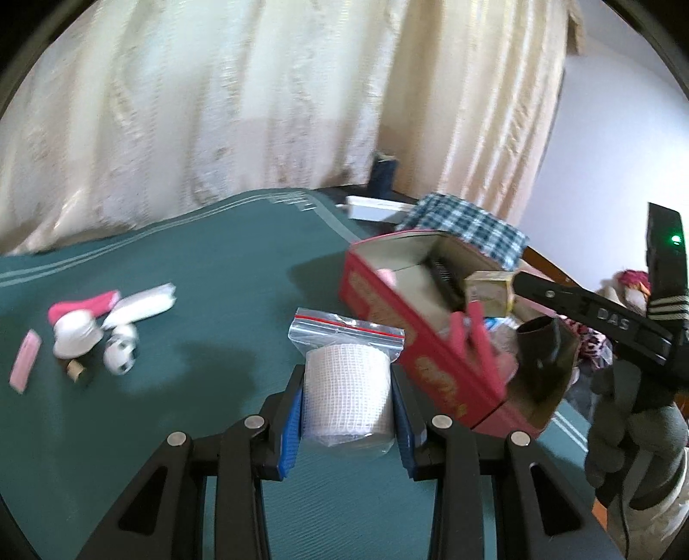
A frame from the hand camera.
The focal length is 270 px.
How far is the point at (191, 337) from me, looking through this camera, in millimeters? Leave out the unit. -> 217
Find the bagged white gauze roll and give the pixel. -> (346, 388)
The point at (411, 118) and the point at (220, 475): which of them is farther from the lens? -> point at (411, 118)
